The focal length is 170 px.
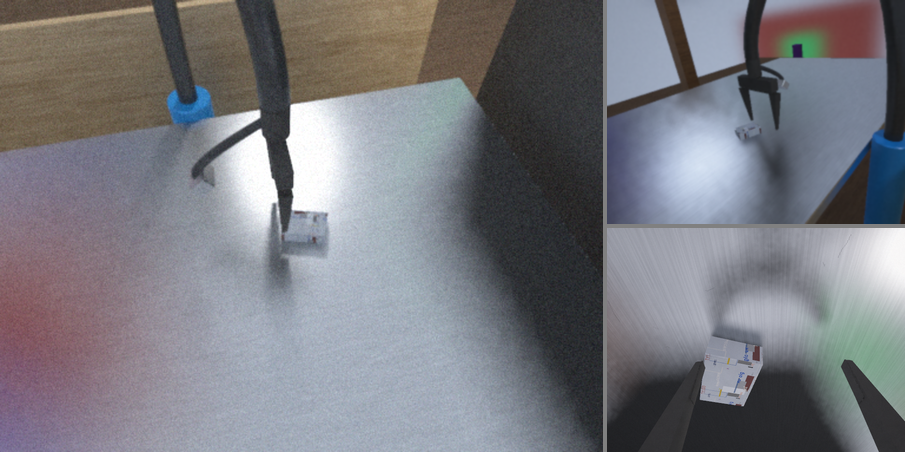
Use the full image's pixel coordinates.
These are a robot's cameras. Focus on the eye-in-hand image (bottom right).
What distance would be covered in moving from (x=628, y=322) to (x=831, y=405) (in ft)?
0.834

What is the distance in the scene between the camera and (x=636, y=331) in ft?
0.494

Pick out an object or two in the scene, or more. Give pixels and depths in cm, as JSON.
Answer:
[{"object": "box", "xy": [730, 370], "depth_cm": 14.8}]

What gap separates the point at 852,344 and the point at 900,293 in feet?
0.178

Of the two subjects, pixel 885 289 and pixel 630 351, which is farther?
pixel 630 351

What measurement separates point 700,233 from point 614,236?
0.053 metres

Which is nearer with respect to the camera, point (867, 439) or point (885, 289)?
point (885, 289)

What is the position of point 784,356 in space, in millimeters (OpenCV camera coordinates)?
(29, 17, 170)

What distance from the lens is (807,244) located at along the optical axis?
10.4 cm

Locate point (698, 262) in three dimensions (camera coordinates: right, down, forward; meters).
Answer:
(-0.039, -0.052, 0.112)

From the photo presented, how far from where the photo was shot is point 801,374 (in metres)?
0.188

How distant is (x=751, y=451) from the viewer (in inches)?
14.27

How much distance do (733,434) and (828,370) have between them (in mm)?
219

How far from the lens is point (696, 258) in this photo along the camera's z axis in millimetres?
111

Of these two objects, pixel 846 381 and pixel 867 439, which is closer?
pixel 846 381

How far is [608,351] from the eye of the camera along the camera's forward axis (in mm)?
167

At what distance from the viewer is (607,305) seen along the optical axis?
0.439 ft

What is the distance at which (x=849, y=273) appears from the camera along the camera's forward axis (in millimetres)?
116
